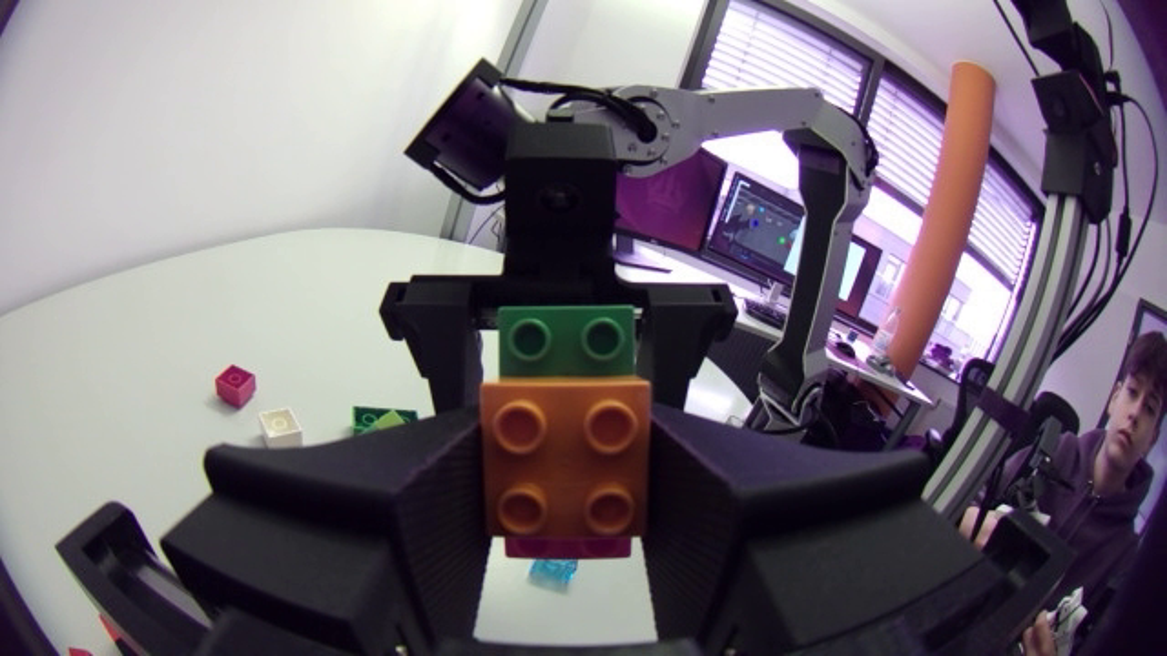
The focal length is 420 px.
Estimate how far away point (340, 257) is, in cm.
68.3
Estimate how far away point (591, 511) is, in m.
0.08
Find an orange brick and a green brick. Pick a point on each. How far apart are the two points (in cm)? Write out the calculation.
Orange brick: pixel (566, 425), depth: about 8.2 cm
Green brick: pixel (560, 339), depth: about 9.3 cm
Difference in the image plane: about 1.7 cm
Depth difference = 9.3 - 8.2 = 1.1 cm
Straight-line distance = sqrt(difference in the image plane^2 + depth difference^2) = sqrt(1.7^2 + 1.1^2) = 2.0 cm
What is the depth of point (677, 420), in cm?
8.1
